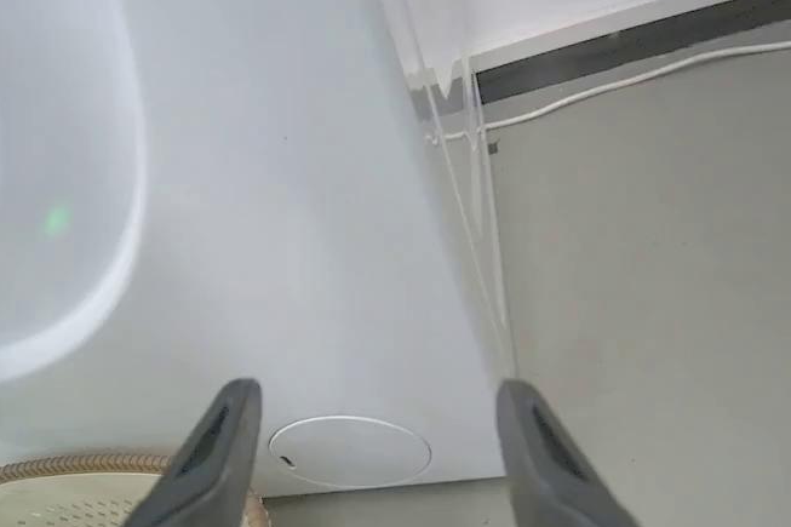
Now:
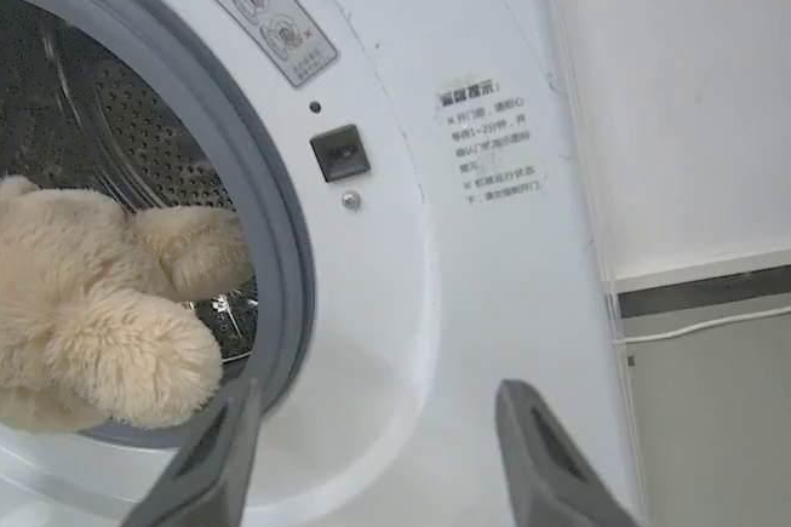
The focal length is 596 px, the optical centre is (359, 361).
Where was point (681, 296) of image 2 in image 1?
[547, 69]
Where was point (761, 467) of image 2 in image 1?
[624, 242]
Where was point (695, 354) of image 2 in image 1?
[561, 132]
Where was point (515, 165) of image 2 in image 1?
out of view
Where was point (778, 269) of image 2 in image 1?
[647, 27]
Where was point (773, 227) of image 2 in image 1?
out of view
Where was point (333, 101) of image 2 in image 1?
out of view
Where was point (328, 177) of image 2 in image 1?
out of view
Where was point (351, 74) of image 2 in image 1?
out of view
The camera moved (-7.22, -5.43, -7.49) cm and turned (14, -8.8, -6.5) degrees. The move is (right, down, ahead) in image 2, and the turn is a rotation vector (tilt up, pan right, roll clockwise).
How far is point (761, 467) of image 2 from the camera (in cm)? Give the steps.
In image 1: (624, 242)
Lens distortion: too large to triangulate
Estimated depth ≈ 59.8 cm
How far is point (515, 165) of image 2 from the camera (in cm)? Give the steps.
In image 1: out of view, so can't triangulate
Estimated depth ≈ 23.1 cm
